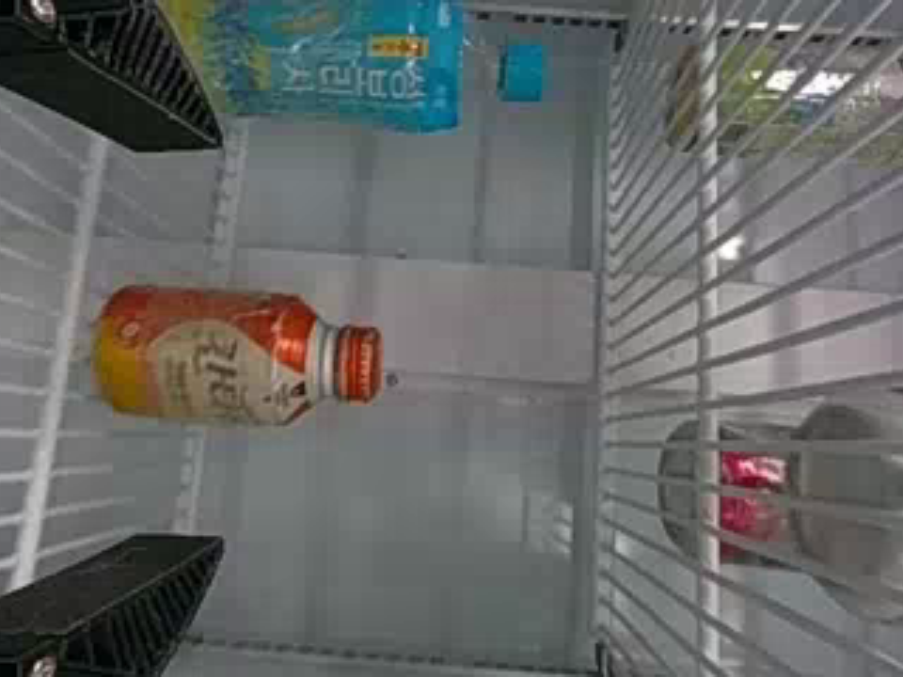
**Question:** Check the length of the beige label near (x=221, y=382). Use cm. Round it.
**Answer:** 7 centimetres

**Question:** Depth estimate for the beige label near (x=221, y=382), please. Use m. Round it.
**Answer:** 0.28 metres

